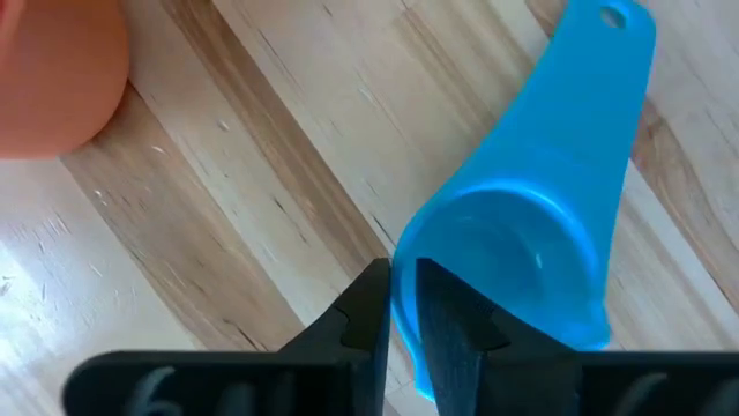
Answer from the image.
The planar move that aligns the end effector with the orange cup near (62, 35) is 10 cm left and 7 cm up.
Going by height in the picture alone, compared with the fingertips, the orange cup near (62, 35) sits higher.
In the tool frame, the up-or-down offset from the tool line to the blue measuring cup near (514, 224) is 1 cm up.
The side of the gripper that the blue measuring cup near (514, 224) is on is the right.
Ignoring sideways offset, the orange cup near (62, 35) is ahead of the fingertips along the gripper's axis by 2 cm.
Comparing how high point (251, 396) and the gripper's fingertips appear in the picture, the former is lower.
